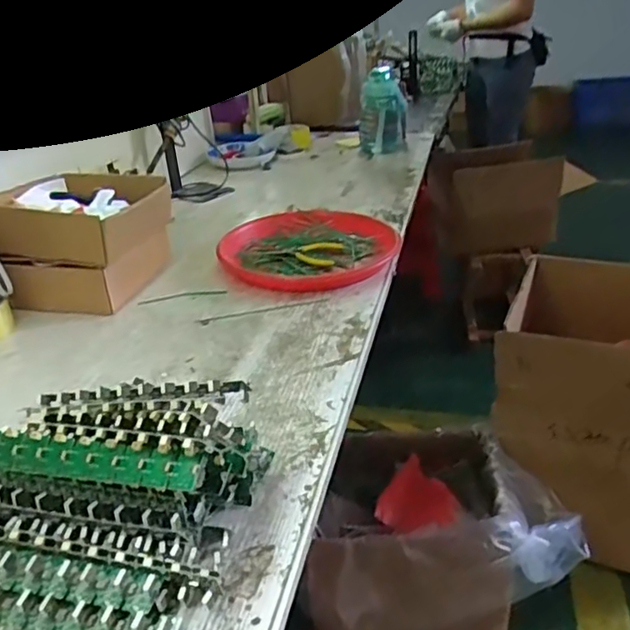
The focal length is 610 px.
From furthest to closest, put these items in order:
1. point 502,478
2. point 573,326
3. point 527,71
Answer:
1. point 527,71
2. point 573,326
3. point 502,478

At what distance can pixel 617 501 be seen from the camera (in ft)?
3.862

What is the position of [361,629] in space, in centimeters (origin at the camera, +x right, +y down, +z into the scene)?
(7.6, 52.0, 101.0)

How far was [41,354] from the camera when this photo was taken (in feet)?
2.545

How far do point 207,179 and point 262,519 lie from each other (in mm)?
1054

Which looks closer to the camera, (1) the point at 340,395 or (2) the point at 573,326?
(1) the point at 340,395

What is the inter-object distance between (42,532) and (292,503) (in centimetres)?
20.1

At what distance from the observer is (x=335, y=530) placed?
1.064 m

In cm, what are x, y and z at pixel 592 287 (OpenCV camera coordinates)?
(60.0, -6.0, 132.0)

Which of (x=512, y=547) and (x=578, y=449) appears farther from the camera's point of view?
(x=578, y=449)

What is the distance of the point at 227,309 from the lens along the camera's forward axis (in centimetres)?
86.5

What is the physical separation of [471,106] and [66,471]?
266.5 cm

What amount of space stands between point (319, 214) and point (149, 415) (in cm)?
69.0

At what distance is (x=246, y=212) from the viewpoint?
129.3 centimetres

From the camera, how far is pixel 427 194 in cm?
207.0

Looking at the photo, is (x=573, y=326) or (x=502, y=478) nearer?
(x=502, y=478)

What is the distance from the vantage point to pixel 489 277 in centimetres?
195.4

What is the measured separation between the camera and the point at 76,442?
0.479m

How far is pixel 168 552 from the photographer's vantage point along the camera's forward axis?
18.18 inches

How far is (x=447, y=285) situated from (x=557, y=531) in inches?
48.28

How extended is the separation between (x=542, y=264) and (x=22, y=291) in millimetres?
1118

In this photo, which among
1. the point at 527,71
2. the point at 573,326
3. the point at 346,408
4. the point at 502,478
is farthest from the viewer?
the point at 527,71

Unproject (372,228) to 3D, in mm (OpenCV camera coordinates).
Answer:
(100, -149, 1058)
